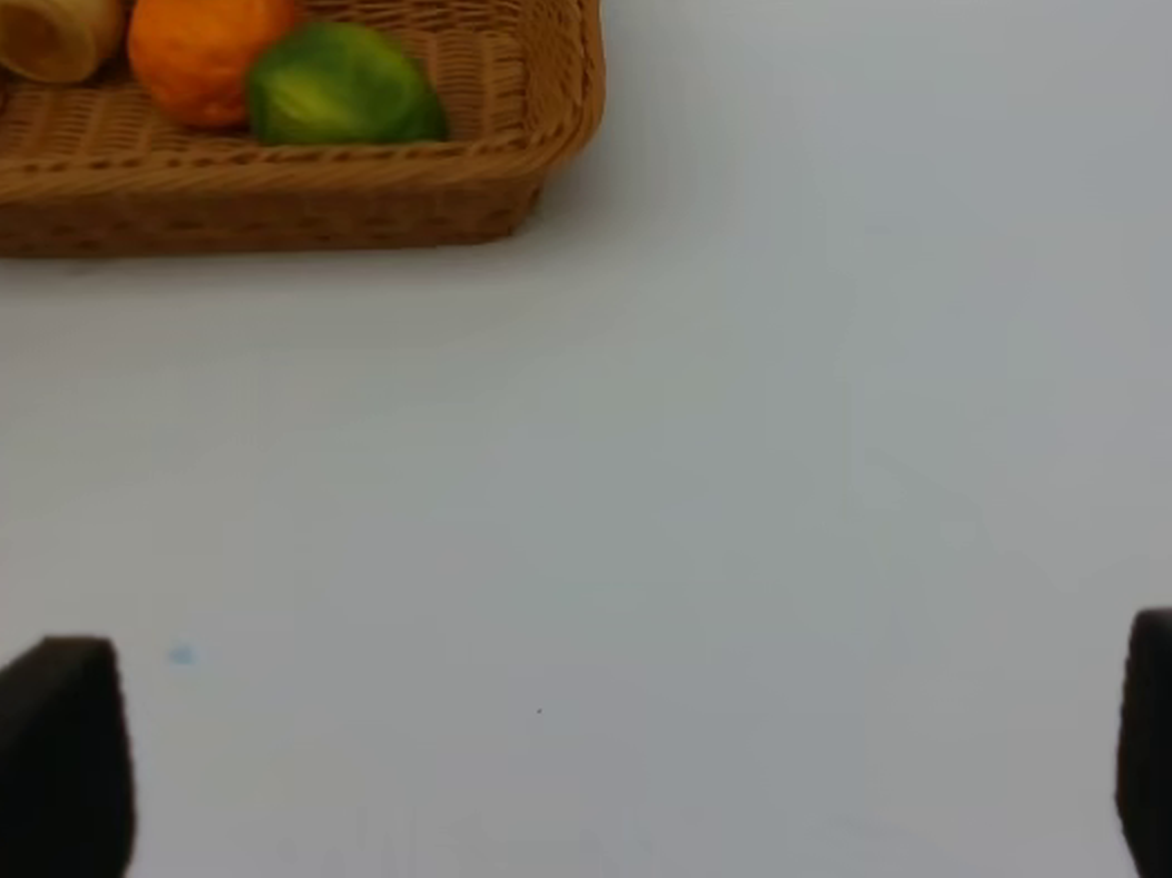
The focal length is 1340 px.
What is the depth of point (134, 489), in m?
0.469
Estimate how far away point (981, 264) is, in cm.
52.8
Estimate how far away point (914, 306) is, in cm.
51.4
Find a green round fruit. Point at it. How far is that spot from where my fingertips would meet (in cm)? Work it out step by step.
Where the fingertips would meet: at (627, 697), depth ≈ 12.0 cm
Green round fruit: at (339, 81), depth ≈ 50.6 cm
Forward = object depth - fingertip depth = 50.6 - 12.0 = 38.6 cm
Right of the fingertips ≈ -9.3 cm
Down from the fingertips ≈ -13.3 cm
Straight-line distance = √(forward² + right² + down²) = √(38.6² + (-9.3)² + (-13.3)²) = 41.9 cm
